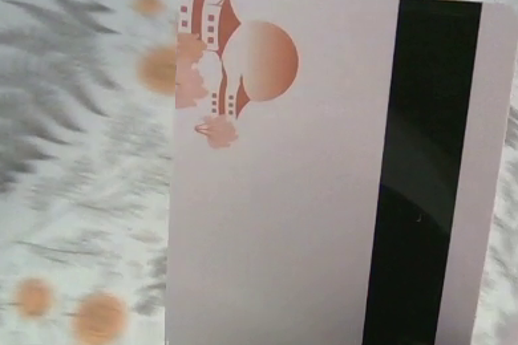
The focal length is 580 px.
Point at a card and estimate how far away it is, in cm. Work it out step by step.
Pixel: (339, 118)
Opposite edges: (171, 234), (485, 255)
Span in the image = √((485 - 171)² + (255 - 234)²) = 315 px
Actual span ≈ 5.2 cm
Distance from the camera = focal length × actual span / span in the image = 580 × 5.2 / 315 = 9.6 cm
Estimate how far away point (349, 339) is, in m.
0.097
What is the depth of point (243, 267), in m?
0.096
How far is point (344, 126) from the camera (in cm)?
9.1
